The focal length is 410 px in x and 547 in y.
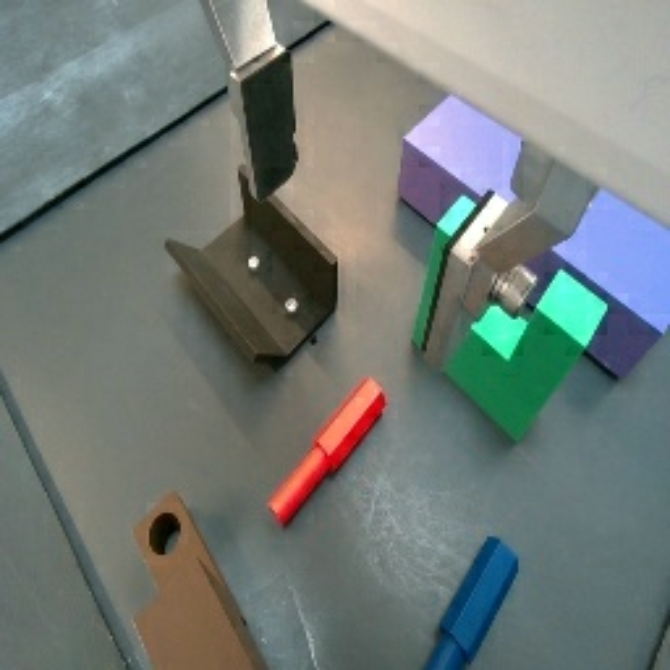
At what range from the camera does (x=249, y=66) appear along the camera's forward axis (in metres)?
0.133

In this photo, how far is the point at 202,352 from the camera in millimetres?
336

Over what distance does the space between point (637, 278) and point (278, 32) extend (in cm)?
44.9

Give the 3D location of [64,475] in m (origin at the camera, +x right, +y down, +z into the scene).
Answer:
(-0.190, 0.076, 0.292)

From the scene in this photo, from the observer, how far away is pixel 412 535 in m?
0.274

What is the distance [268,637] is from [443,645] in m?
0.105

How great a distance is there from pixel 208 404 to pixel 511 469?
0.751 feet

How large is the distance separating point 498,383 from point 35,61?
473mm

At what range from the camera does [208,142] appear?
1.481ft

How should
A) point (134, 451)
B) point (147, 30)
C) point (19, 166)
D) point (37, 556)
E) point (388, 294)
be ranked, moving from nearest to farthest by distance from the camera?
point (37, 556) < point (134, 451) < point (388, 294) < point (19, 166) < point (147, 30)

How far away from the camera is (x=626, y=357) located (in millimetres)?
305

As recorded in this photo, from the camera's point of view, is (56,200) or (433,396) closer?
(433,396)

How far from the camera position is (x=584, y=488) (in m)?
0.287

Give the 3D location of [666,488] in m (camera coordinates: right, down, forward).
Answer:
(0.240, 0.082, 0.287)

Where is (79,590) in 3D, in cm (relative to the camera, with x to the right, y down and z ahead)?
(-15.2, 11.8, 24.9)

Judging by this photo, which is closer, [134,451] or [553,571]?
[553,571]

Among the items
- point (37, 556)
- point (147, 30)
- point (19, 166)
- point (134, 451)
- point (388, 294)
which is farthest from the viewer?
point (147, 30)

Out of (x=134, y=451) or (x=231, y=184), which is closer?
(x=134, y=451)

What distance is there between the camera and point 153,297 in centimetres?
36.1

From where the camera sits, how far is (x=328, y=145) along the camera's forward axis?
1.469 feet

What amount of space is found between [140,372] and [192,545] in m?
0.131

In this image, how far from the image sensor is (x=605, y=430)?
1.000 ft

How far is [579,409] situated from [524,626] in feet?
0.435
